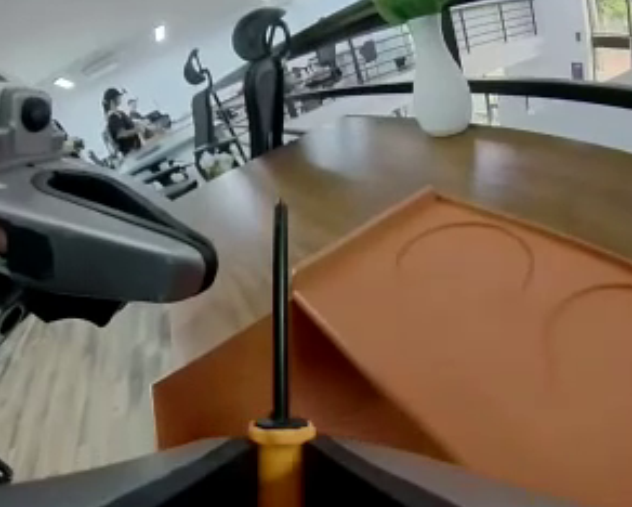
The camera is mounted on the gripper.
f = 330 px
What's the distance to the container at 576,341 from the camera position? Answer in inches. Its depth is about 5.2 inches.
State how much farther from the camera point 204,96 is than point 247,202. Answer in inches. Approximately 45.8 inches.
Distance from camera: which is greater, point 451,74 or point 70,27? Point 70,27, by depth.
When you look at this picture and think about how far things are from the camera, which would you say is nearer, point 369,206 or point 516,202? Point 516,202 is the nearer one.
What depth would a depth sensor at the camera report for point 7,265? Answer in inches. Somewhere near 4.0 inches.
what's the real distance point 451,74 to the container at 576,341
Answer in inches. I'd say 20.8 inches.
